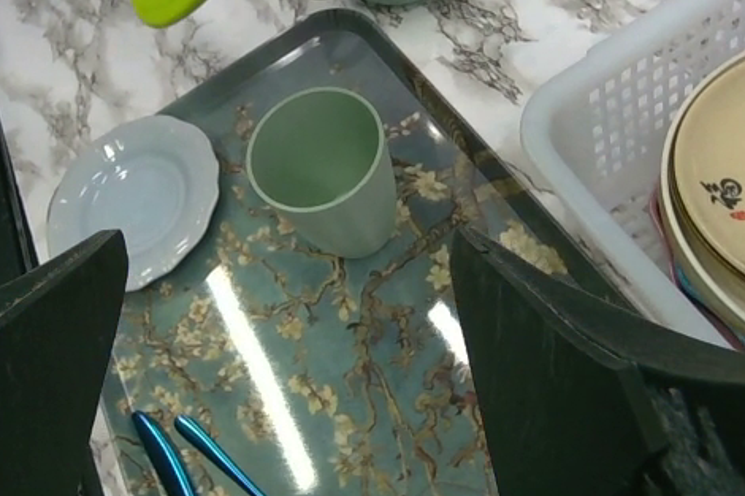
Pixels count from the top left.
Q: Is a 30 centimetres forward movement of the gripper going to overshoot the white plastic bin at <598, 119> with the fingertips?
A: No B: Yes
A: B
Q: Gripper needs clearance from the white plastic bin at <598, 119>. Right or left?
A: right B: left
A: B
